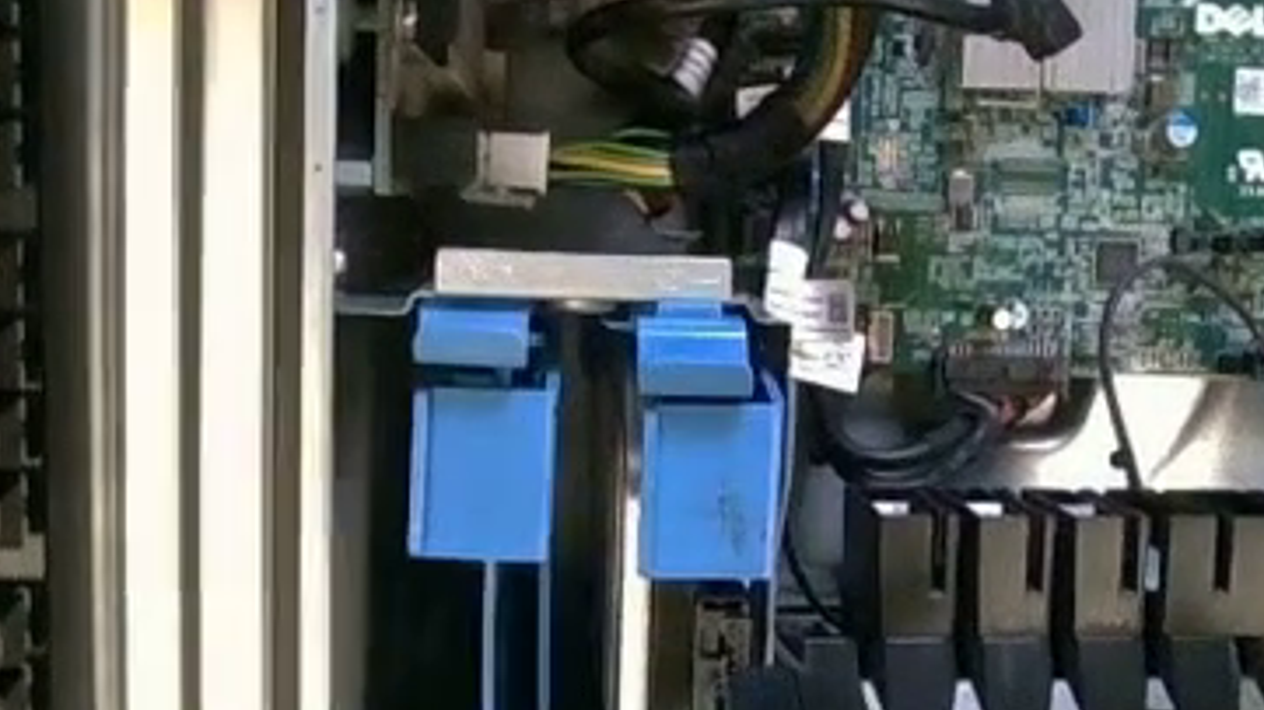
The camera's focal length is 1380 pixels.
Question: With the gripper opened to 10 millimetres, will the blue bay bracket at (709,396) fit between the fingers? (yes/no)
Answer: no

